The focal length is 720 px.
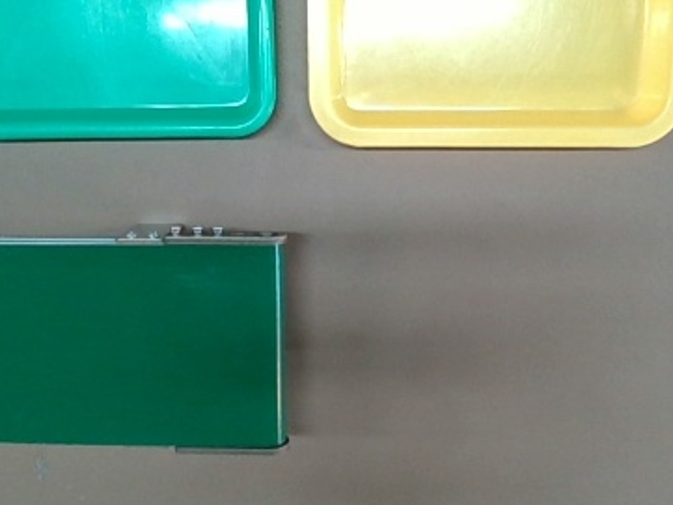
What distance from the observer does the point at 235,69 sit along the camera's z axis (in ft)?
1.752

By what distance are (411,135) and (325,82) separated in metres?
0.071

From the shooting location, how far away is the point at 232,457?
59.7 centimetres

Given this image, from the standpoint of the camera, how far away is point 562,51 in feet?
1.723

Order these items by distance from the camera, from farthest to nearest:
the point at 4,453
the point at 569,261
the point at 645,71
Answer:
1. the point at 4,453
2. the point at 569,261
3. the point at 645,71

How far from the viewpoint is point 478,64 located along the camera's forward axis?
529mm

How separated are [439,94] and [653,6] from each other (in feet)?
0.528

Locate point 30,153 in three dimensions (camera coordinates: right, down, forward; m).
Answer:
(-0.233, -0.075, 0.550)

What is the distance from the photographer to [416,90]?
1.749 feet

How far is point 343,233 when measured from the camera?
55.6 centimetres

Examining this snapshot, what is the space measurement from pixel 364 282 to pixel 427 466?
167 mm

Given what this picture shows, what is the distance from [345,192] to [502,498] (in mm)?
289

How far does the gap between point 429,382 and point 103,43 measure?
0.360 meters

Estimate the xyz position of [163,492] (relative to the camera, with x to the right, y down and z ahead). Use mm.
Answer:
(-148, 205, 606)

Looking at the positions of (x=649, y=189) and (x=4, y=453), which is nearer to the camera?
(x=649, y=189)

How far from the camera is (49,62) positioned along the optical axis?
21.10 inches

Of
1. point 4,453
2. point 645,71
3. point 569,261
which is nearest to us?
point 645,71

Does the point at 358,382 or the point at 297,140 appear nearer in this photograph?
the point at 297,140

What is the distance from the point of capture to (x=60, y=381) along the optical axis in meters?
0.511

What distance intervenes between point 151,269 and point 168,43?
6.62 inches

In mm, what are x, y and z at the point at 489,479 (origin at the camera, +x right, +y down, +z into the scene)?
(128, 190, 595)

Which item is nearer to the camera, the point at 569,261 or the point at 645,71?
the point at 645,71

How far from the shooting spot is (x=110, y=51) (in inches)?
21.00
